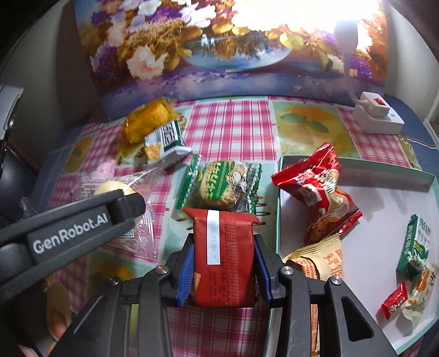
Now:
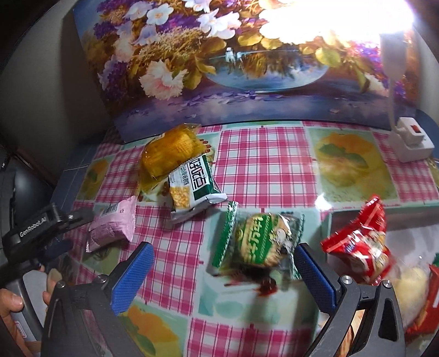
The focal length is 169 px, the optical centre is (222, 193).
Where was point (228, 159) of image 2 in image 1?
[197, 125]
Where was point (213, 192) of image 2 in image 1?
[180, 145]
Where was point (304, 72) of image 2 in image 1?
[269, 54]
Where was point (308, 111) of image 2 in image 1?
[272, 87]
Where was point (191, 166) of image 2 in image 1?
[164, 128]
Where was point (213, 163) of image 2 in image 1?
[184, 129]
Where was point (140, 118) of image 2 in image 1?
[124, 96]
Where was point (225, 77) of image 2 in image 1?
[200, 59]
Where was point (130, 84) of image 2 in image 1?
[118, 66]
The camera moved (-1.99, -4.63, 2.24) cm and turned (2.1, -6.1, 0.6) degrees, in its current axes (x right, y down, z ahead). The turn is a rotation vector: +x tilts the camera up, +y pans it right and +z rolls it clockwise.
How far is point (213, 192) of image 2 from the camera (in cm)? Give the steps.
In image 1: (180, 145)
Lens distortion: small
Without the rotation = (180, 145) rotated by (-2.1, 6.1, -0.6) degrees = (199, 153)
Parallax in y = 153 − 192 = -39 px
Pixels from centre = 153 − 193 = -40 px
Depth = (focal length × move down − pixels from centre × move ahead) / parallax = (169 × (-4.63) − (-40) × 2.24) / (-39) = (-782.47 − (-89.6)) / (-39) = -692.87 / (-39) = 17.8 cm
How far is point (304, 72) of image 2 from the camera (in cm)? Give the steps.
In image 1: (269, 54)
Lens distortion: too large to triangulate
Estimated depth ≈ 16.0 cm
